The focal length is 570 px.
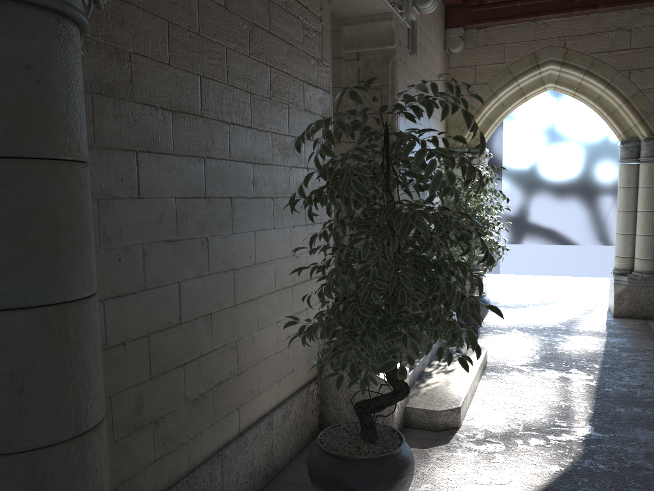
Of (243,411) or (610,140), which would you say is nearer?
(243,411)

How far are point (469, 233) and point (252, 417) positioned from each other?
1.15 meters

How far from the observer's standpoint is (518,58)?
5722 mm

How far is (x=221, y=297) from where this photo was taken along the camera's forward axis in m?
2.09

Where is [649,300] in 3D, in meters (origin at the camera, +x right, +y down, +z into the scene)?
(3.15, 0.28, 5.52)

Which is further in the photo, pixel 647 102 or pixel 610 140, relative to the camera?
pixel 610 140

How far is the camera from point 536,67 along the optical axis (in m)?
5.66

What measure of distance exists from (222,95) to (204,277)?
0.66 m

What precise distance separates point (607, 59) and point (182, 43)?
4.96m

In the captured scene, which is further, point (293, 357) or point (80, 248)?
point (293, 357)

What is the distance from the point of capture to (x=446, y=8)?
579 cm

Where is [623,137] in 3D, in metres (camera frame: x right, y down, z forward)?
(2.94, -1.33, 5.61)

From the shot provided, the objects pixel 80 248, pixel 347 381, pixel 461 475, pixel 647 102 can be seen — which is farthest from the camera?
pixel 647 102

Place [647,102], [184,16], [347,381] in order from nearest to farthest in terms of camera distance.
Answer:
[184,16], [347,381], [647,102]

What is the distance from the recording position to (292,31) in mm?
2551

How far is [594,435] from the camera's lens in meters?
2.90

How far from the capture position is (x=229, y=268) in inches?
83.8

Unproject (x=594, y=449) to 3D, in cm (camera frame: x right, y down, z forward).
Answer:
(129, 86, 273)

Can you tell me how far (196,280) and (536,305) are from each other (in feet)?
17.1

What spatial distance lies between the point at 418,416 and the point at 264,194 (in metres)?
1.46

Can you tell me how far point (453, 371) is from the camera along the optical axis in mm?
3604

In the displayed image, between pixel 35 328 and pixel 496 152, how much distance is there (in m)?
7.52

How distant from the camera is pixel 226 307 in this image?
6.94ft
